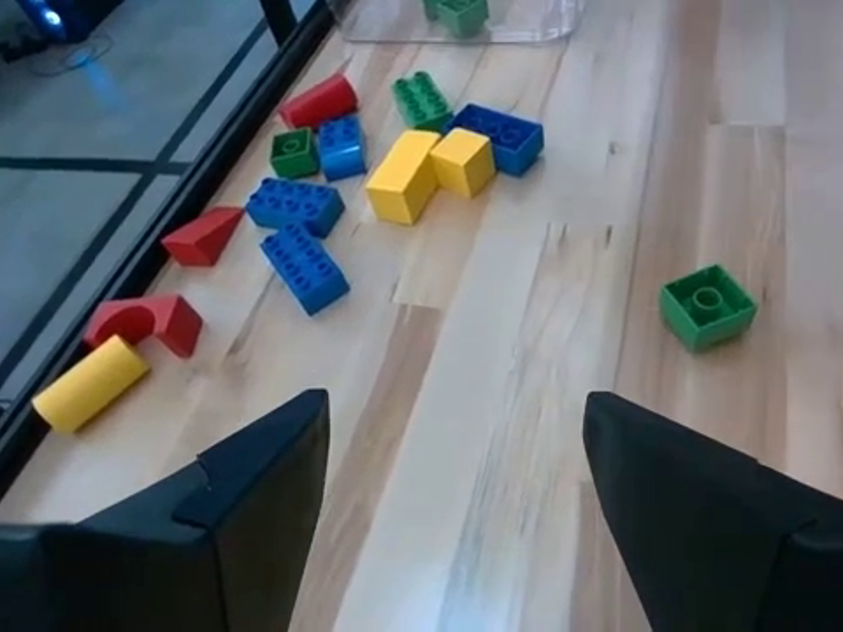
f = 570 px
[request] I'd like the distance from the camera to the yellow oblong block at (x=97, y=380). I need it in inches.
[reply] ~13.4 inches
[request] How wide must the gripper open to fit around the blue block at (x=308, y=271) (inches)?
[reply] ~1.2 inches
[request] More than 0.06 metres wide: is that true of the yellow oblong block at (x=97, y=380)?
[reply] no
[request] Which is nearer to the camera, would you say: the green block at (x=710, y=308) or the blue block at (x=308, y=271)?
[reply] the green block
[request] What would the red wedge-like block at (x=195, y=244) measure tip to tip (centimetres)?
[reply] ~5.2 centimetres
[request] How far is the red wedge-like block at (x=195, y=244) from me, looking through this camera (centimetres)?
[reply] ~39.4 centimetres
